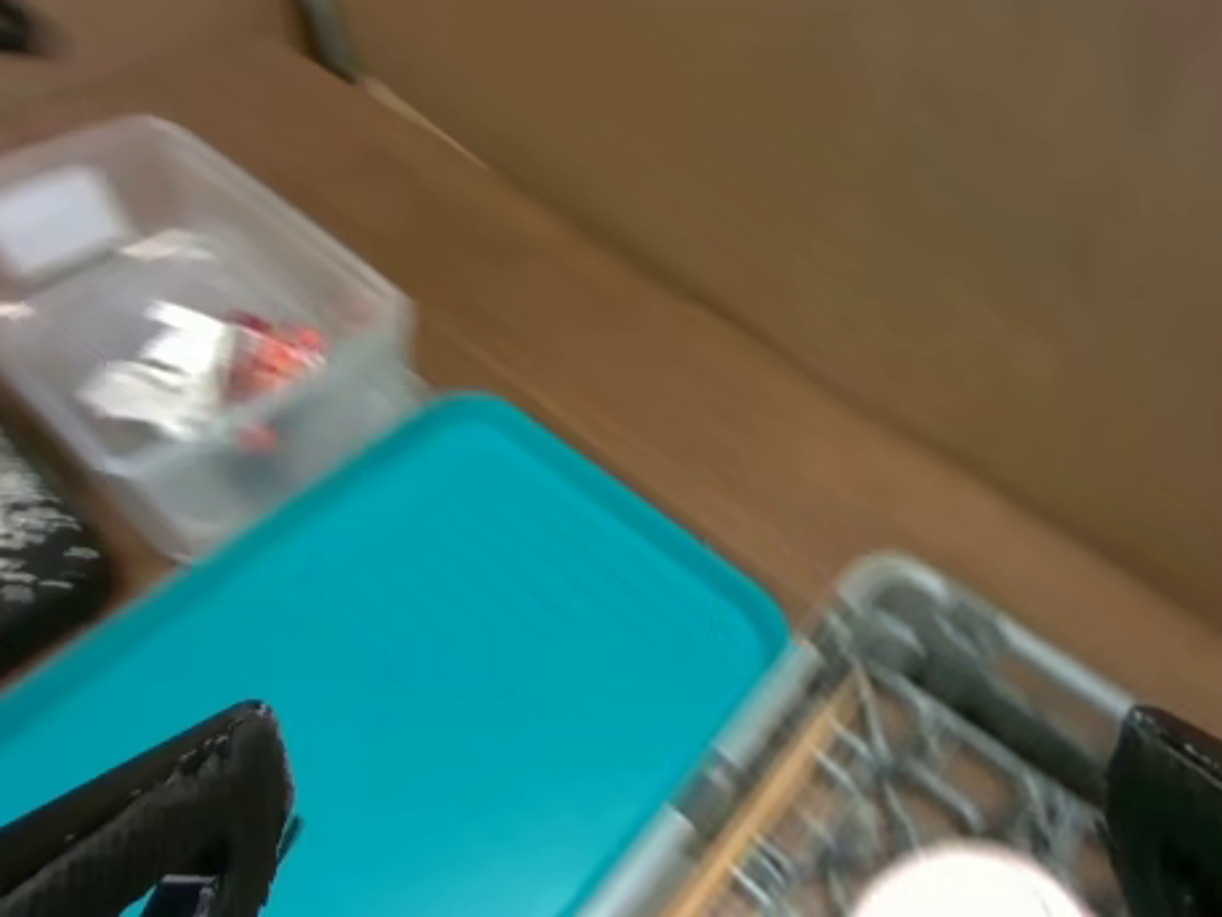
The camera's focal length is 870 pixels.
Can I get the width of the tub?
8.2 in
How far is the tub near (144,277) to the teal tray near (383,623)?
15.4 in
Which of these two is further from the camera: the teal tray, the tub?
The tub
